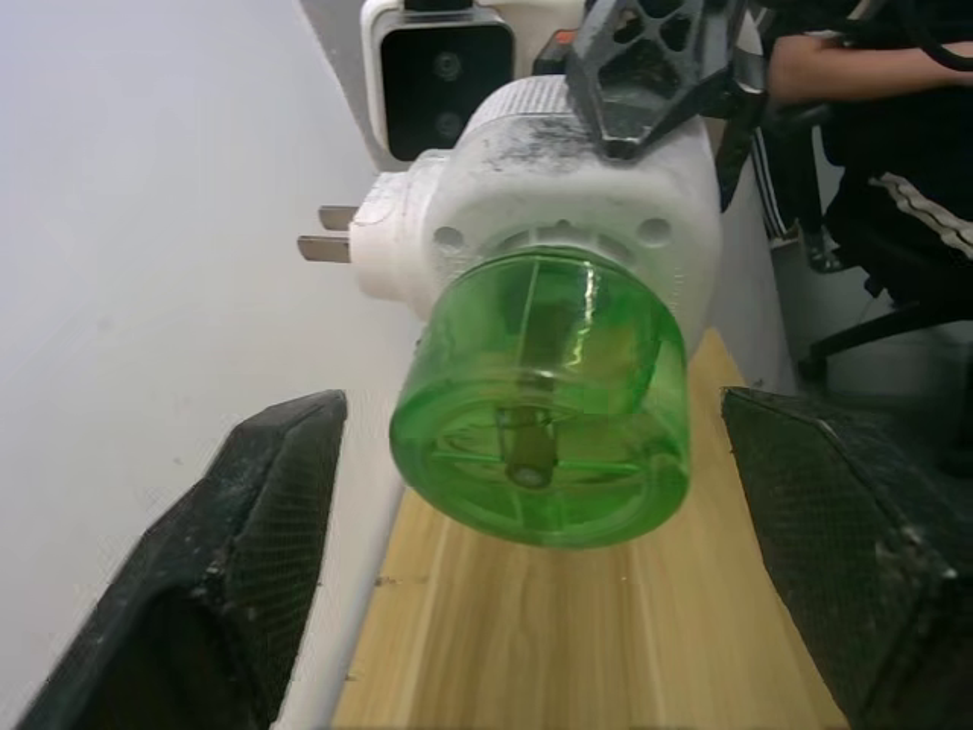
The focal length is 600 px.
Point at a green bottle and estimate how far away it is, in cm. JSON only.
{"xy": [538, 422], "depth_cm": 8.7}
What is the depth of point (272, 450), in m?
0.072
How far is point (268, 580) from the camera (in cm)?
6.7
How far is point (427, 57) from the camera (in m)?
0.170
